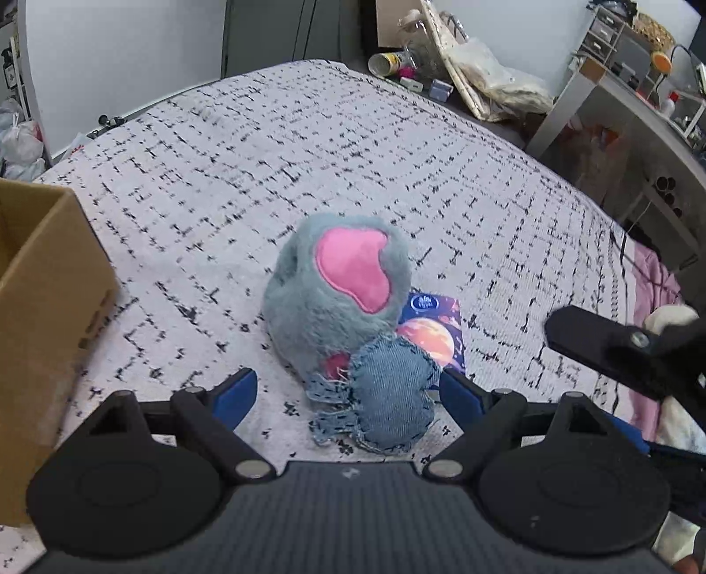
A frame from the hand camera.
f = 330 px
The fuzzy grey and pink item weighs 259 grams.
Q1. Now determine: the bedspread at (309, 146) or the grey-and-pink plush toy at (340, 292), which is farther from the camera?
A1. I think the bedspread.

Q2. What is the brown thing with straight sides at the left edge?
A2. A cardboard box

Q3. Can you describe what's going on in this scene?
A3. A black gripper with blue pads is reaching toward a few items on a surface covered with a white, dark-patterned cloth. A fuzzy grey and pink item, a piece of denim and a small colorful packet sit together in the middle, with a box at the left. Assorted clutter and a shelf with small drawers are visible in the background.

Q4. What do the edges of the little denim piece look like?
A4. Its edges are frayed, with loose threads sticking out.

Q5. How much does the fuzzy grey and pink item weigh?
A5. It weighs 259 grams.

